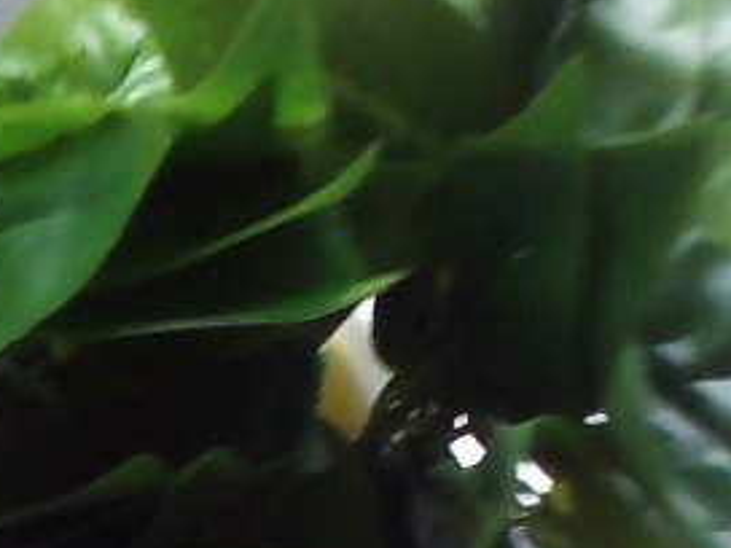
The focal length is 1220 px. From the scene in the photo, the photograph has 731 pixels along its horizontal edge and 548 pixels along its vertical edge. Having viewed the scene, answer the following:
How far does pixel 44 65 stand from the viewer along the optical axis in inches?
6.82

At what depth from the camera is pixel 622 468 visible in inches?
6.67

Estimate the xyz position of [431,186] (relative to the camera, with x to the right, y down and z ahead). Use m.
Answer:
(0.009, -0.013, 0.176)

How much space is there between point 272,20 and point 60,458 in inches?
2.62

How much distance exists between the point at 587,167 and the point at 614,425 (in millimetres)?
35

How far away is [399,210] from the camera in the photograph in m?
0.176

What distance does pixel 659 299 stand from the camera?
17.1 cm

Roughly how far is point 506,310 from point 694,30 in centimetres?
4.8

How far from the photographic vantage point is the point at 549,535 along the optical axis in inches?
7.02

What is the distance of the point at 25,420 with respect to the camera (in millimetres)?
167

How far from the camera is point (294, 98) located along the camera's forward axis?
14.1 centimetres

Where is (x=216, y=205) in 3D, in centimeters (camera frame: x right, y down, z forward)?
(-1.8, -0.8, 14.9)

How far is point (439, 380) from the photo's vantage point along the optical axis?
0.190 m

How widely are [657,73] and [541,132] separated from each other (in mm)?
22

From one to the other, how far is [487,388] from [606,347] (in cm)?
2.3

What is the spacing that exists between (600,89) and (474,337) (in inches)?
1.59

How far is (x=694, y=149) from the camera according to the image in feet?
0.526

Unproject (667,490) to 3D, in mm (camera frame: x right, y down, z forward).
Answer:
(39, 28, 165)
